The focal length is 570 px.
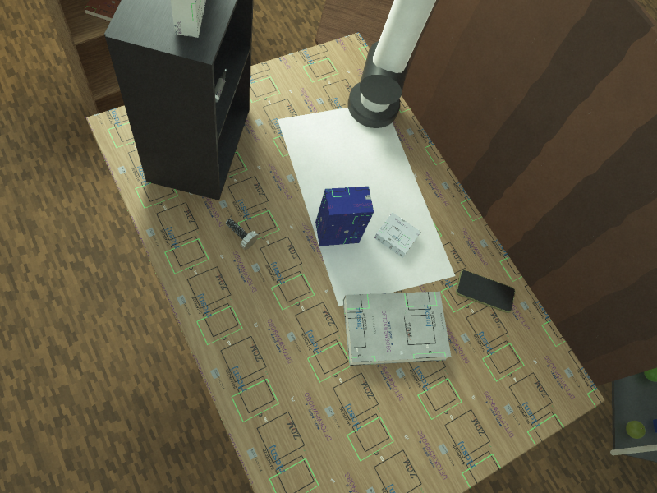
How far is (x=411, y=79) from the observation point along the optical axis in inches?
75.88

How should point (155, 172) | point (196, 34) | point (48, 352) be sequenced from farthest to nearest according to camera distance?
point (48, 352), point (155, 172), point (196, 34)

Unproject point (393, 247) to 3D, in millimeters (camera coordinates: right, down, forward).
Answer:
(159, 3, 1390)

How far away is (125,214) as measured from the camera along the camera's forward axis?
234.6 centimetres

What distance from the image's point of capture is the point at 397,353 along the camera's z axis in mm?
1267

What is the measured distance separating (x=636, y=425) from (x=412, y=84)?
5.166 ft

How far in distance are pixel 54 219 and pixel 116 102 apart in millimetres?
612

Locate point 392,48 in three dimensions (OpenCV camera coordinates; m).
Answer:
(0.147, -0.455, 1.316)

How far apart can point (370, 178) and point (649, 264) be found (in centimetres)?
69.4

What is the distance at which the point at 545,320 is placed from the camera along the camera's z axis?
1.393 m

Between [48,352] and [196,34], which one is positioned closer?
[196,34]

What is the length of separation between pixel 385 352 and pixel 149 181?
27.30 inches

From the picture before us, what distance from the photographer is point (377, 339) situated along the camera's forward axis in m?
1.273

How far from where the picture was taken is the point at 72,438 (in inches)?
78.21

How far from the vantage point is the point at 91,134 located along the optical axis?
2471mm

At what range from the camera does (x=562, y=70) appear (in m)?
1.349

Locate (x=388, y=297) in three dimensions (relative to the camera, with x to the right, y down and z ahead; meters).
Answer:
(0.139, 0.116, 1.318)

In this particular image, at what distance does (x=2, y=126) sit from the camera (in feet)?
7.949

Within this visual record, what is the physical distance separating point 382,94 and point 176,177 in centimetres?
54.4

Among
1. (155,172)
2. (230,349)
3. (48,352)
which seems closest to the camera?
(230,349)

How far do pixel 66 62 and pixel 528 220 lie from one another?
214.3cm

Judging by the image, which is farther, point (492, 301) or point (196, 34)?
point (492, 301)
